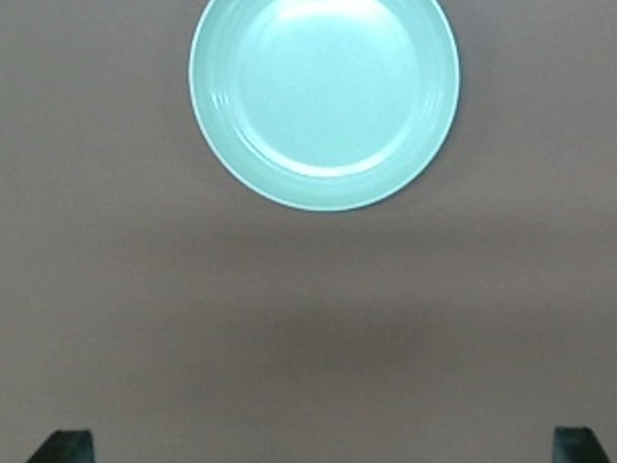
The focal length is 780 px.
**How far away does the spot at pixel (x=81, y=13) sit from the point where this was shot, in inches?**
23.3 inches

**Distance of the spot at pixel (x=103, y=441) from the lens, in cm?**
67.6 centimeters

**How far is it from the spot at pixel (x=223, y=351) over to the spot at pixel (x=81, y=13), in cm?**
28.8 centimeters

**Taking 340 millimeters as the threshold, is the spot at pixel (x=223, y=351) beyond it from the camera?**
yes

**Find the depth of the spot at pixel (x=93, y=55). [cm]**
60.0 centimeters

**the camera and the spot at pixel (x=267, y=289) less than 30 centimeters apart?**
no

